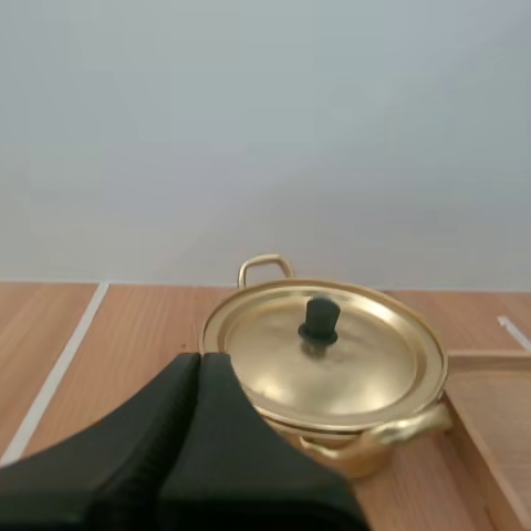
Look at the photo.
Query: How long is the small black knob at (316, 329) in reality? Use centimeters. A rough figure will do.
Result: Approximately 3 centimeters
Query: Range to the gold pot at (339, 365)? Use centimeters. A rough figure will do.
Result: Approximately 28 centimeters
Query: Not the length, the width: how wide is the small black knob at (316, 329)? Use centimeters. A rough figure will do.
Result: Approximately 2 centimeters
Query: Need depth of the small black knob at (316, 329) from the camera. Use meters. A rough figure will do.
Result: Approximately 0.29 meters
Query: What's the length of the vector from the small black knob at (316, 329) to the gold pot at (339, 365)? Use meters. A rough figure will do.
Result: Approximately 0.03 meters
